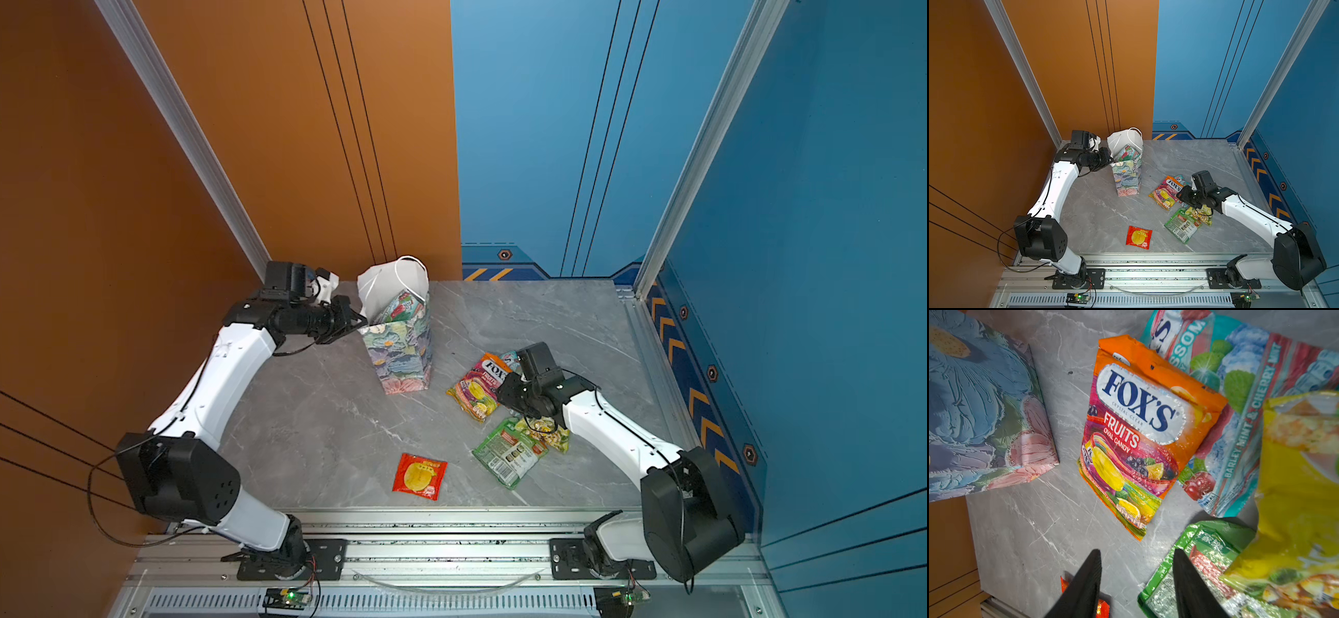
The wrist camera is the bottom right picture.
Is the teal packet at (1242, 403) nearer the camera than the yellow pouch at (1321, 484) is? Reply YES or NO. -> NO.
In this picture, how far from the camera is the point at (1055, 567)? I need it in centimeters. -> The point at (1055, 567) sits about 32.1 centimeters away.
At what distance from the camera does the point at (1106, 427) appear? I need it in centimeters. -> Estimated at 16.8 centimeters.
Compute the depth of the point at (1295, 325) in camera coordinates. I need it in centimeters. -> Approximately 12.1 centimeters.
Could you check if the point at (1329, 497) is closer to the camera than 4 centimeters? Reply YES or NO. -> NO.
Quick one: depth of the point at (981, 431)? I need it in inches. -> It's 7.7 inches away.
